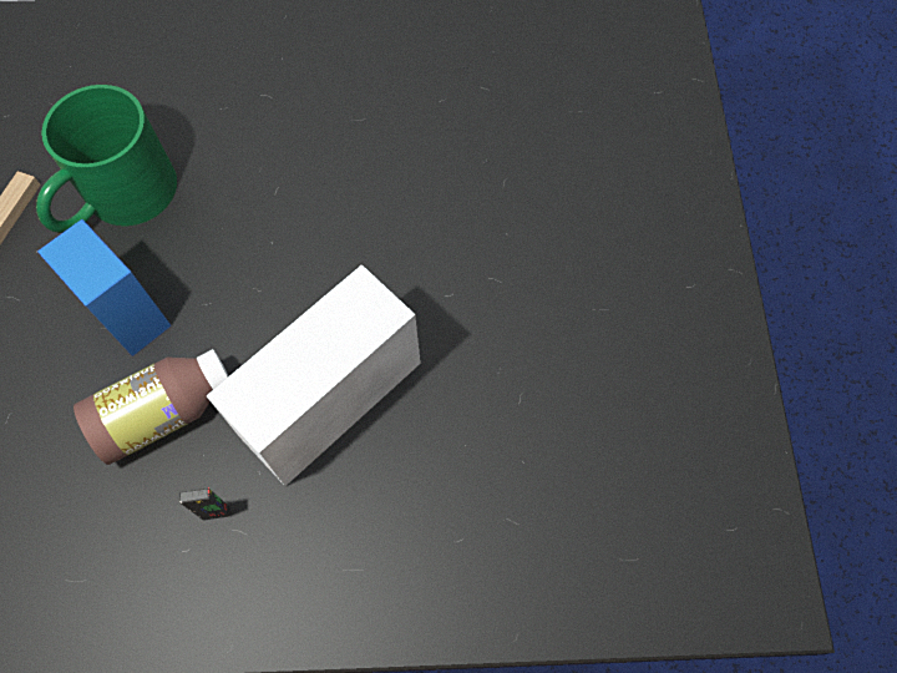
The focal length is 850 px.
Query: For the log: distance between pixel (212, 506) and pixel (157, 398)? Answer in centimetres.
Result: 8.7
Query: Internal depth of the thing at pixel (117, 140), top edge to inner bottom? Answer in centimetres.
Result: 8.2
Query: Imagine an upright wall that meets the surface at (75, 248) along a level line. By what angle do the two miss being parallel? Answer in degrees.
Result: 90
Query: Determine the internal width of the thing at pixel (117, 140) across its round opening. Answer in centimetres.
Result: 7.1
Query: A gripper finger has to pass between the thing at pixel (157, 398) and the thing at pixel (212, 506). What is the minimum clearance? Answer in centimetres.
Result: 5.7
